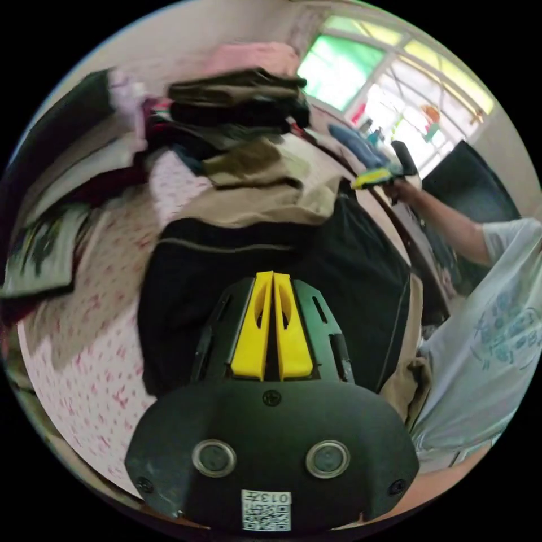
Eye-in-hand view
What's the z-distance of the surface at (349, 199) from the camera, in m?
0.452 m.

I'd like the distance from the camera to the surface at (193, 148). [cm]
29.6 cm.

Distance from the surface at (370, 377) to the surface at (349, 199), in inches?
19.8 in.

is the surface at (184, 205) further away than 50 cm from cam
No.

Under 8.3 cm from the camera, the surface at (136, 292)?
No.

